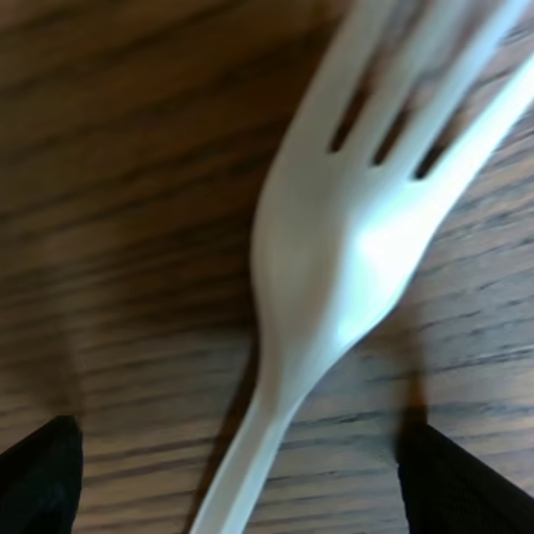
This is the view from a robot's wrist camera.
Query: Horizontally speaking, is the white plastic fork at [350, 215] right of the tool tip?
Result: Yes.
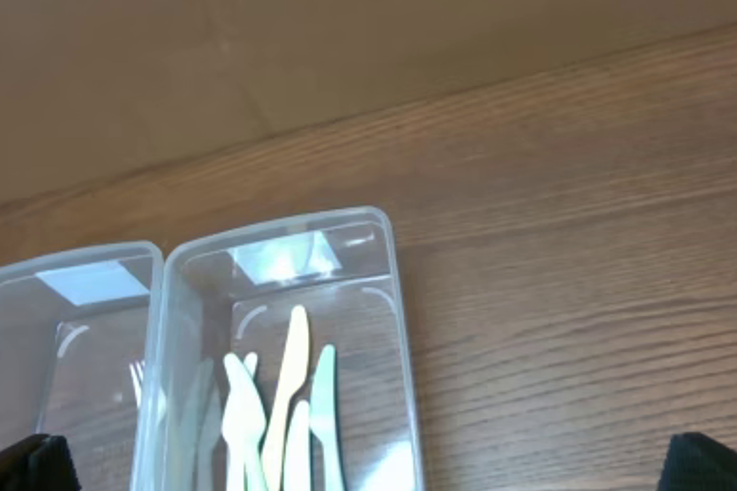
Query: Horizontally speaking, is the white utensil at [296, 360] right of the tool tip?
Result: No.
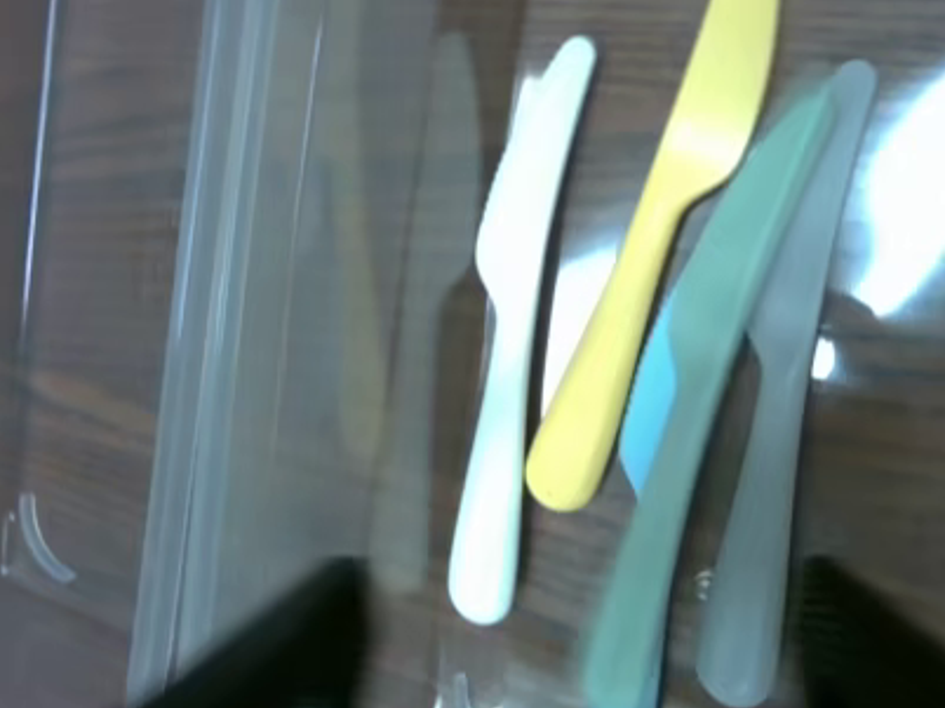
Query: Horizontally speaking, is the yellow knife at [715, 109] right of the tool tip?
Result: Yes.
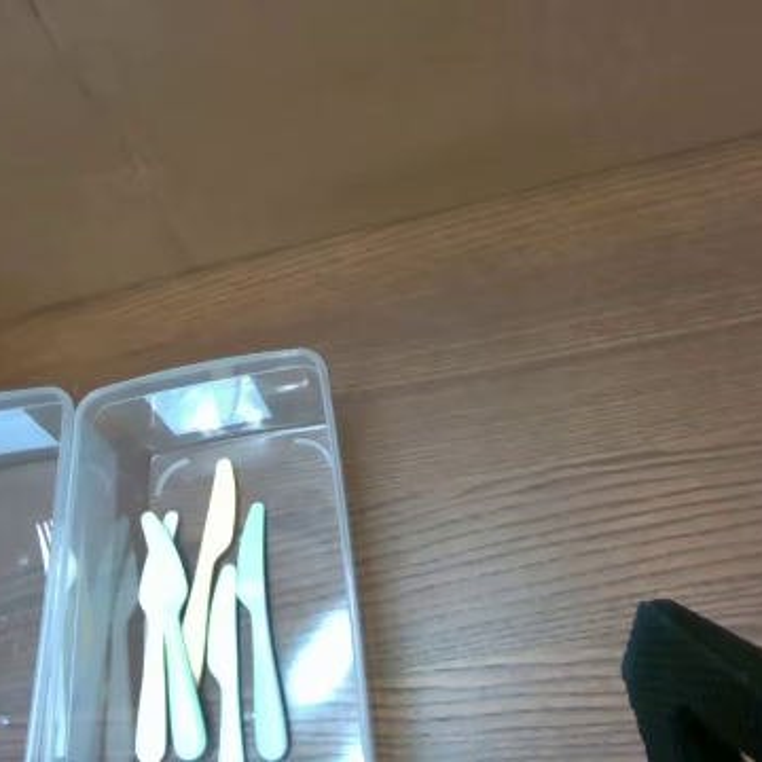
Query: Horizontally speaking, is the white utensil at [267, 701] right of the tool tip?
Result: No.
